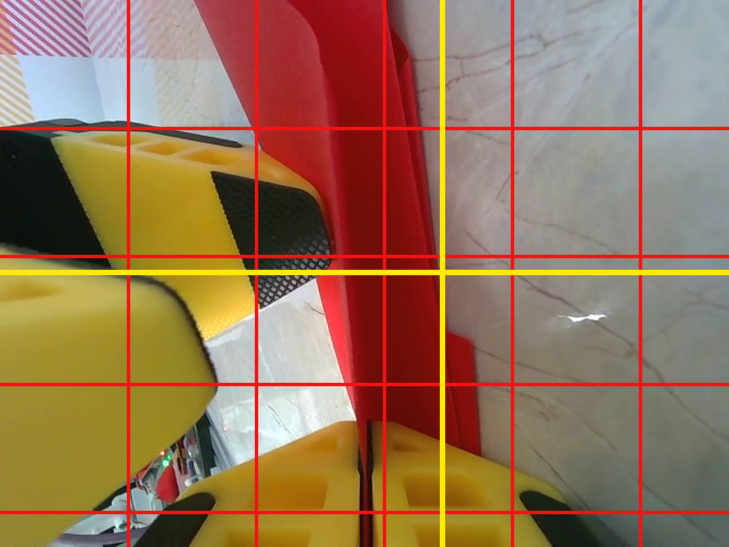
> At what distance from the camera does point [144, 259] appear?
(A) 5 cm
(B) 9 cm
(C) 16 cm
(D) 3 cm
(B) 9 cm
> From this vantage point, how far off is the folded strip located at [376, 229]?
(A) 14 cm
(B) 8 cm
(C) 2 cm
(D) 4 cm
(B) 8 cm
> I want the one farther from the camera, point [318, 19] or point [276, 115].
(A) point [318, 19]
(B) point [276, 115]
(B) point [276, 115]
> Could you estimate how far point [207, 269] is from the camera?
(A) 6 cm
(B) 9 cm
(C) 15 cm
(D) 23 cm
(B) 9 cm
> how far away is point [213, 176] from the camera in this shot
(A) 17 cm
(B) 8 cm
(B) 8 cm
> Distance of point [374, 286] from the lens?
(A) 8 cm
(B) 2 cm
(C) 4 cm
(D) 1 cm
(A) 8 cm
